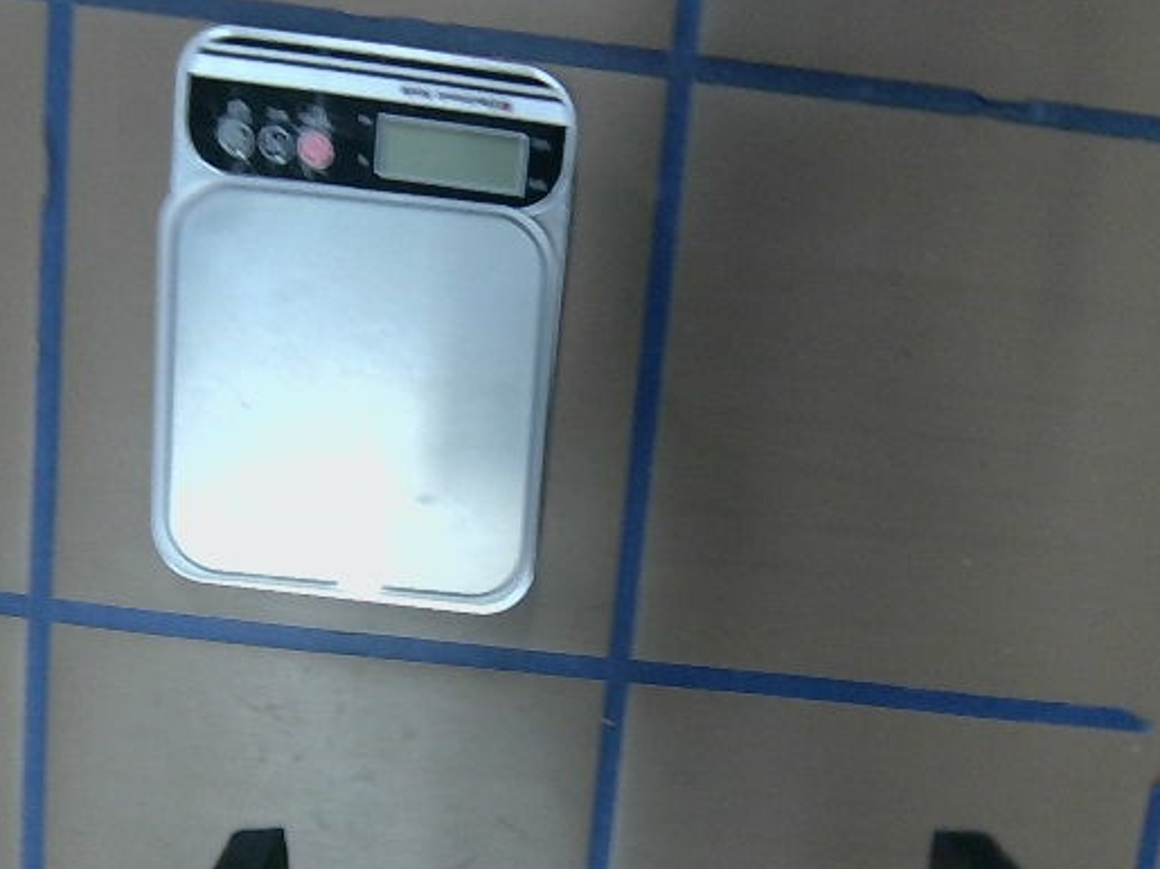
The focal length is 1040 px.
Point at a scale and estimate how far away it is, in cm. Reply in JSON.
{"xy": [366, 230], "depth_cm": 37.3}
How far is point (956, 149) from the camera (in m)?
0.41
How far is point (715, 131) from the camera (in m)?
0.41
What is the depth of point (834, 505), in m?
0.43
